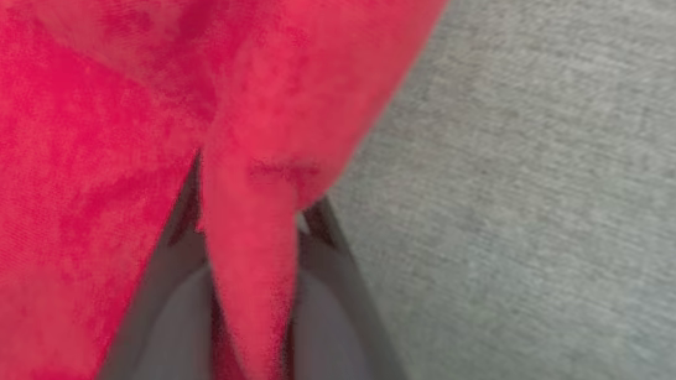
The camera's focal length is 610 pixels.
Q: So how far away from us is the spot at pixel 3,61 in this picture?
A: around 13.1 centimeters
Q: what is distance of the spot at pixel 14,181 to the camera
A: around 13.3 centimeters
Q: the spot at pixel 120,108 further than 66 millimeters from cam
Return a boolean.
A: true
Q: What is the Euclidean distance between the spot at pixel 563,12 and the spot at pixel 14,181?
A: around 12.3 centimeters
